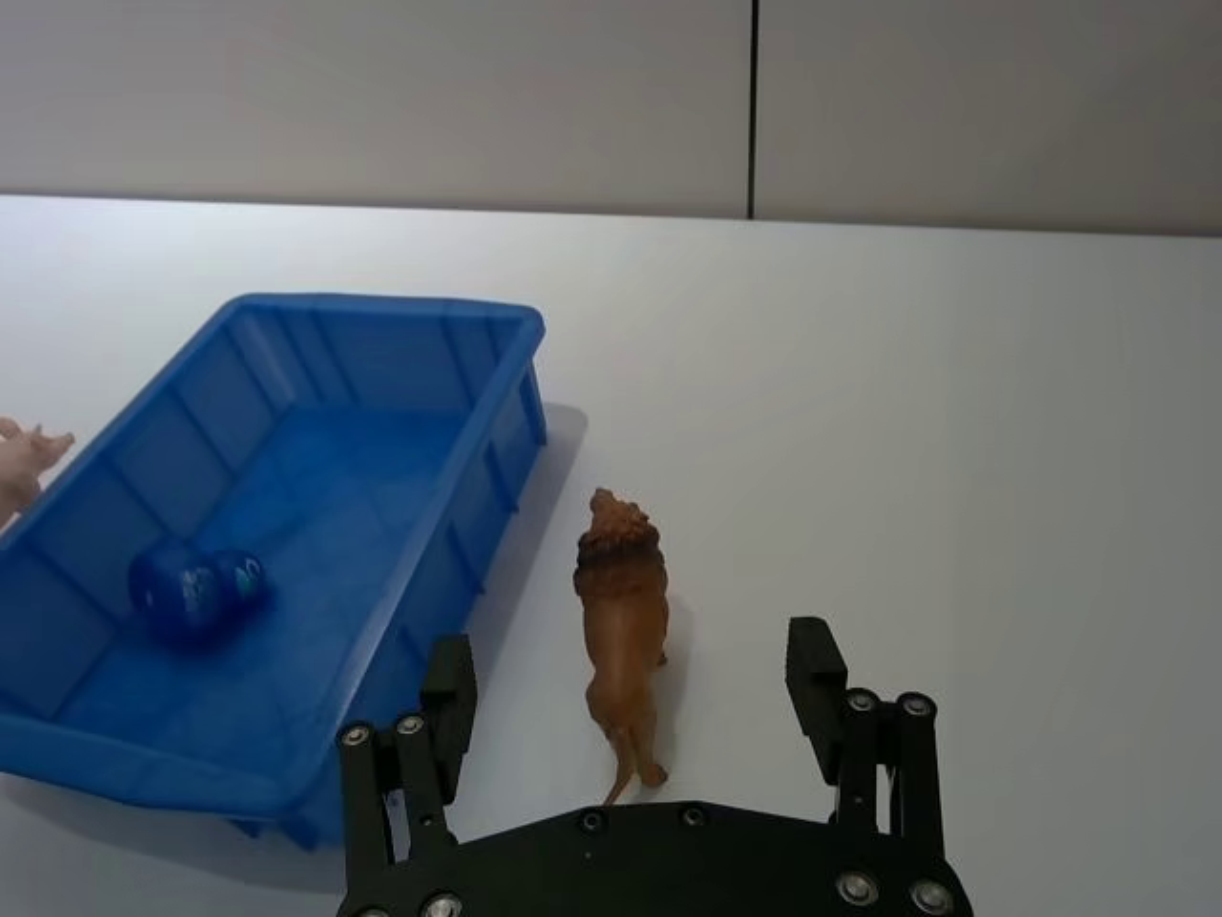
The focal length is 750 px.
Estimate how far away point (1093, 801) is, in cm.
25.3
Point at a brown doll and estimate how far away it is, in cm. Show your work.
Location: (621, 640)
Edge pixels: (610, 492), (643, 784)
Apparent span = √((643 - 610)² + (784 - 492)²) = 294 px
Physical span ≈ 10.4 cm
Depth = focal length × physical span / apparent span = 750 × 10.4 / 294 = 26.5 cm
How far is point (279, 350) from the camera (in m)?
0.41
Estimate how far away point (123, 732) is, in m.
0.30
